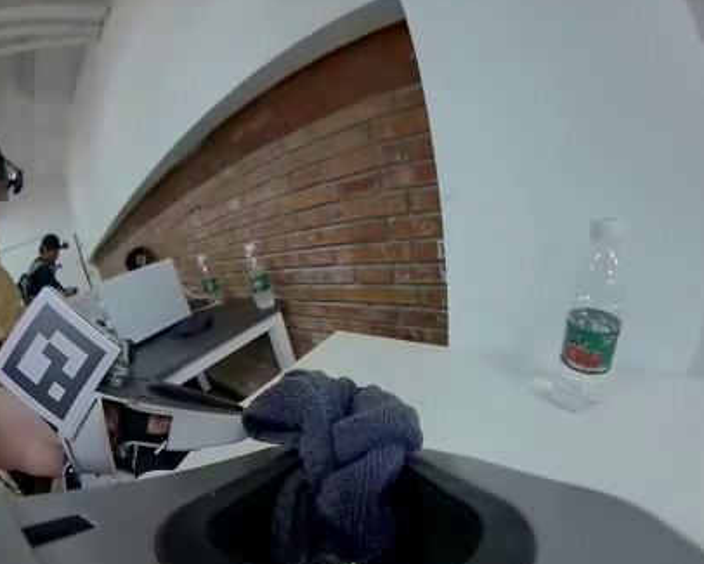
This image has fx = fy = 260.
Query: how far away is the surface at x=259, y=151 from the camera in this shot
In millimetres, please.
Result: 784 millimeters
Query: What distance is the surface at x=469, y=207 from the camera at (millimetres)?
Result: 366 millimeters
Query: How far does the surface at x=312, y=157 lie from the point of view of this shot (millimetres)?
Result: 694 millimeters
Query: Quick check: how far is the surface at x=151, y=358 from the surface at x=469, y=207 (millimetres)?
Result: 907 millimeters
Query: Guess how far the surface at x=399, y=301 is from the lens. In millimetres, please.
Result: 690 millimeters
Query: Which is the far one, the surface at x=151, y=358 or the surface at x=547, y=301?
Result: the surface at x=151, y=358
